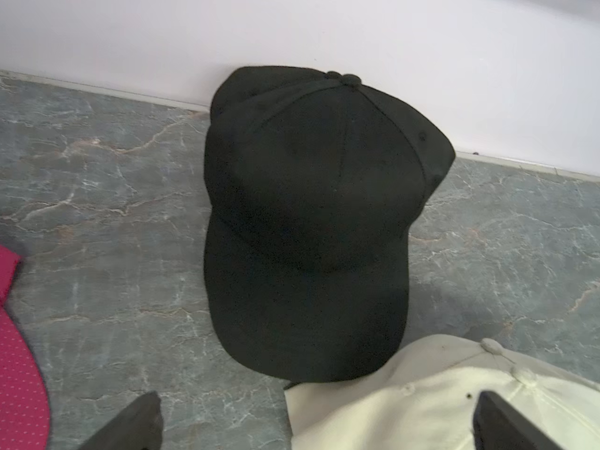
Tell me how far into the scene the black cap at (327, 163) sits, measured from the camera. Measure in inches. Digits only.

8.6

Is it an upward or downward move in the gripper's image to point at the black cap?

up

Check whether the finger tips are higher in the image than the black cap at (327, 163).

no

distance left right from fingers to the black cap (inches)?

right 0.5

